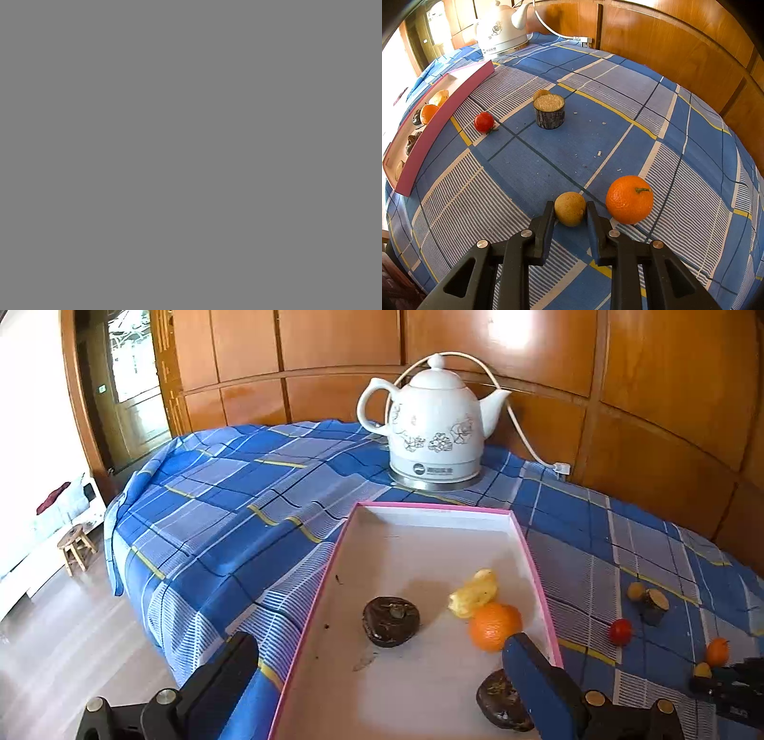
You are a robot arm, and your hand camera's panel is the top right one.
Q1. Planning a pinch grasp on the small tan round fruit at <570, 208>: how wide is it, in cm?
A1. 2.3 cm or so.

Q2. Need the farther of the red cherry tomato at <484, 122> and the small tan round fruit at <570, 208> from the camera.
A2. The red cherry tomato is farther.

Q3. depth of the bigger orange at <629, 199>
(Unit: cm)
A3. 9.5 cm from the camera.

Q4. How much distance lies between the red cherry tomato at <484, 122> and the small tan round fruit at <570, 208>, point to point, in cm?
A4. My estimate is 13.5 cm.

